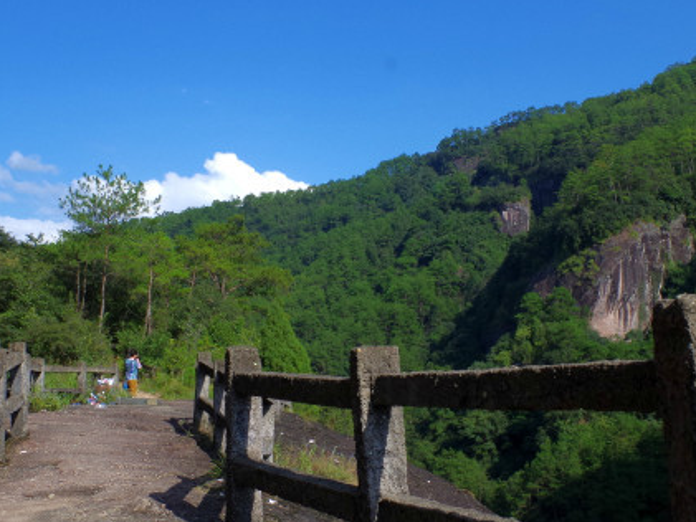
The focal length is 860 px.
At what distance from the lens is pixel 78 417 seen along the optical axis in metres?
15.0

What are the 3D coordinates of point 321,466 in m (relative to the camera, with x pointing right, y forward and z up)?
(-0.27, 8.76, -2.06)

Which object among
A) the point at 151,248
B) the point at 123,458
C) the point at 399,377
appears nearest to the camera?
the point at 399,377

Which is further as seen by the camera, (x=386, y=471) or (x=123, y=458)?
(x=123, y=458)

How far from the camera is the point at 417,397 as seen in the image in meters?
3.68

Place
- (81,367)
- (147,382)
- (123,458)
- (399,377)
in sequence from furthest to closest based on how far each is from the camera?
(147,382) → (81,367) → (123,458) → (399,377)

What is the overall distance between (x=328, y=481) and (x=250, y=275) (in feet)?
177

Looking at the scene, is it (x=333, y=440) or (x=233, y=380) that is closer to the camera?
(x=233, y=380)

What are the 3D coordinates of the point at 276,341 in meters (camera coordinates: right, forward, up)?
(-3.19, 38.71, -3.56)

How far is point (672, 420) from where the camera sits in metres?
2.31

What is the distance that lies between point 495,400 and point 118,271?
39.1 meters

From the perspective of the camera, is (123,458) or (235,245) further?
(235,245)

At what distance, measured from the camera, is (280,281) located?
2377 inches

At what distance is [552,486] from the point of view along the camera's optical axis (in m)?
61.1

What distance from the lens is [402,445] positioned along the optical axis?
13.2 feet

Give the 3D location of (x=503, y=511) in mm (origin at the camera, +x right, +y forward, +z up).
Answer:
(11218, 63086, -18019)

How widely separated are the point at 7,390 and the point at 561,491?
177 ft

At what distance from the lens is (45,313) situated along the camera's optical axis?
111 feet

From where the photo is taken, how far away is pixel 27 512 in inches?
267

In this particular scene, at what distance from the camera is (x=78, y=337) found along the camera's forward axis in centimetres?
3018

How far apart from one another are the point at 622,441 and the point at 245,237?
32346 millimetres

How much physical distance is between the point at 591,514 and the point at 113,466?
50.8m

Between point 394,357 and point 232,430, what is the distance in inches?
80.3
